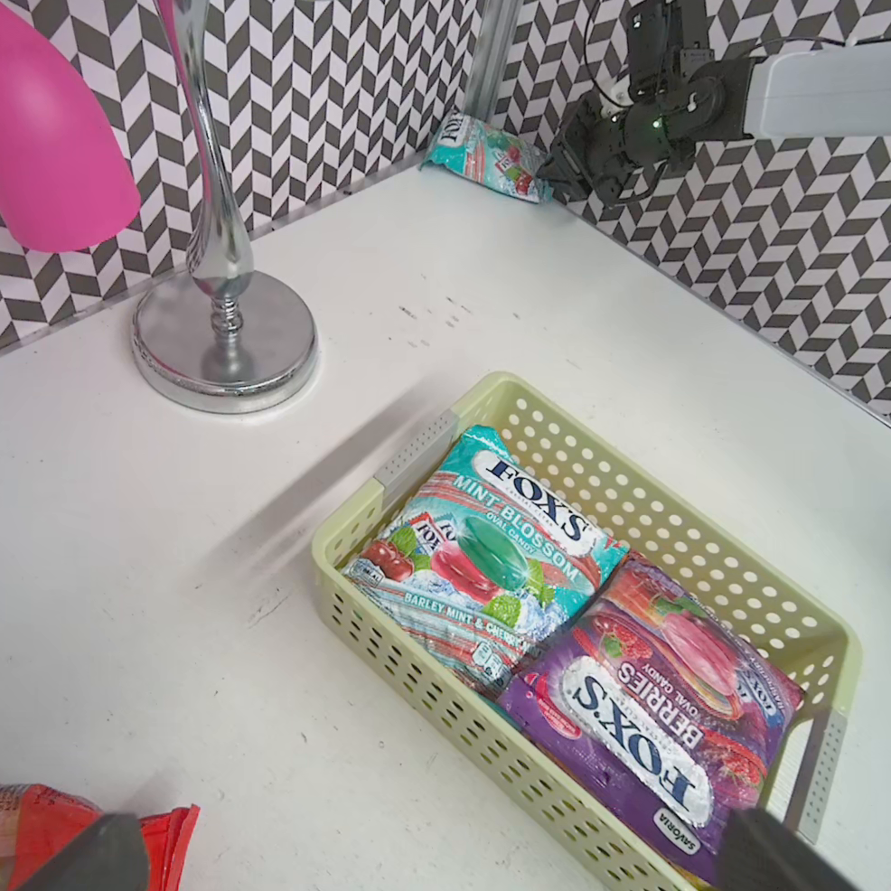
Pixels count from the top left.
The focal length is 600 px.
**Which side edge, right or left, could the purple candy bag at (649,700) reach with the shorter sideways trip? Return JSON.**
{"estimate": "right"}

**Would a gripper starting at the left edge of the image have more or less risk of hitting the purple candy bag at (649,700) than one at the right edge? Return JSON.**
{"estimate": "less"}

